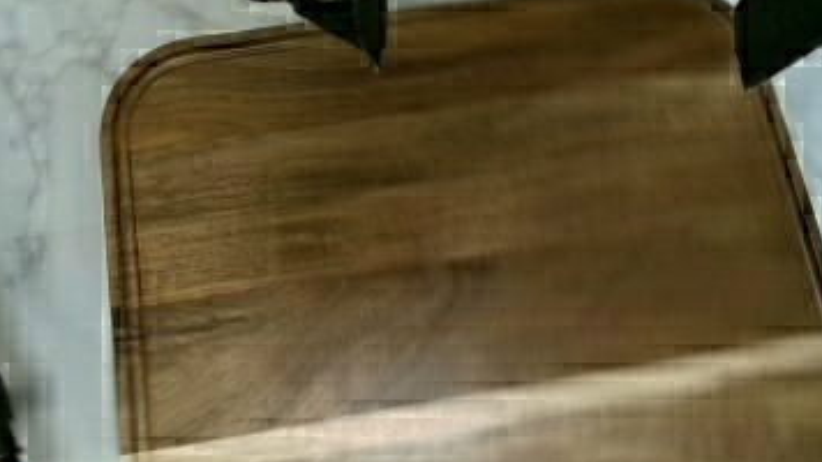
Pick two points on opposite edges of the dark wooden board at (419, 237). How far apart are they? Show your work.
Physical size ~ 40.0 cm
Edge pixels: (109, 237), (818, 237)
Size in the image = 818 - 109 = 709 px
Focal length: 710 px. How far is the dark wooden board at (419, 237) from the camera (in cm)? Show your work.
Depth = focal length * physical size / size in the image = 710 * 40.0 / 709 = 40.1 cm
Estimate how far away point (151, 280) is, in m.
0.379
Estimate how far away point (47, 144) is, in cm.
40.7
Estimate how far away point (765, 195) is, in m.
0.419
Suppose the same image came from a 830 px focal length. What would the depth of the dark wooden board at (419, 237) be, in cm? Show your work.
Depth = focal length * physical size / size in the image = 830 * 40.0 / 709 = 46.8 cm
